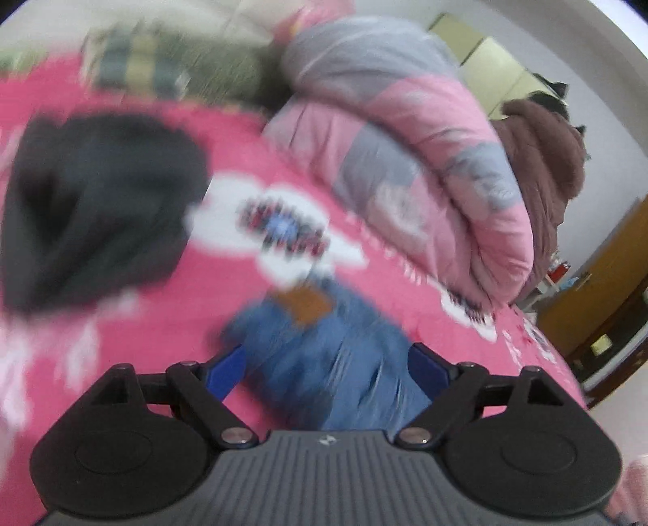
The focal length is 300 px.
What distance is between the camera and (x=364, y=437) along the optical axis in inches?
2.38

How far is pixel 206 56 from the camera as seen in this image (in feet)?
1.58

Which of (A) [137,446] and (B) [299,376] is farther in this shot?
(B) [299,376]

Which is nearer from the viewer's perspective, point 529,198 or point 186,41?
point 186,41

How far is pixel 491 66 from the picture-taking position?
1.41m

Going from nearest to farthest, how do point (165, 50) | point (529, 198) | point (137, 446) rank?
point (137, 446) < point (165, 50) < point (529, 198)

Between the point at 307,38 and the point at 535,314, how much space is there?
2230 mm

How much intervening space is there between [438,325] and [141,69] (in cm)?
70.0

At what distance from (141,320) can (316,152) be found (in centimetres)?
48.2

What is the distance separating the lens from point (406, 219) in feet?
1.82

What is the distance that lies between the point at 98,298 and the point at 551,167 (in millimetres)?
1070

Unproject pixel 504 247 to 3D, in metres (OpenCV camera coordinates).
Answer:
(0.352, -0.056, 0.523)

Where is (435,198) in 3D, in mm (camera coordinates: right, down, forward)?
(214, -151, 551)

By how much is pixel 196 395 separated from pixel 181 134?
28.6 cm

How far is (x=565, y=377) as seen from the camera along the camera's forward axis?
844 millimetres

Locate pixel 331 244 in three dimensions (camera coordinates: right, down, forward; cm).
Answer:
(0.8, -4.4, 43.1)

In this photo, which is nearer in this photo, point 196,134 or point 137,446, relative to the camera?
point 137,446

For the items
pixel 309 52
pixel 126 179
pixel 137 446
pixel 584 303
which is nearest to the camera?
pixel 137 446

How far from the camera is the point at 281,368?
181mm

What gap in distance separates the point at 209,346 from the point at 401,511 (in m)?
0.20

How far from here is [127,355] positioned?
0.16m

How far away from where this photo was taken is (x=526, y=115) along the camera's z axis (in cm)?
68.2

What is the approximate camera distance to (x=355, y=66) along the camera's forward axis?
1.661 ft
